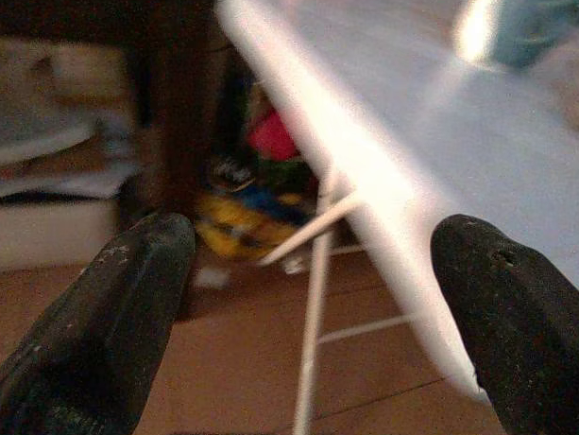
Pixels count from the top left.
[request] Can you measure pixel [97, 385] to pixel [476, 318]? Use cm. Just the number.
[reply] 7.2
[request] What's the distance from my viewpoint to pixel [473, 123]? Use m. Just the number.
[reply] 0.231
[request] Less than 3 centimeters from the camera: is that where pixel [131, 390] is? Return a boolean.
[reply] False
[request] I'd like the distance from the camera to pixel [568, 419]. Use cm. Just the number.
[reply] 6.1
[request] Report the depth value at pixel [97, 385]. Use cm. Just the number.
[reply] 6.1
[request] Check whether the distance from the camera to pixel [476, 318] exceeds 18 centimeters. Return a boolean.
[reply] False
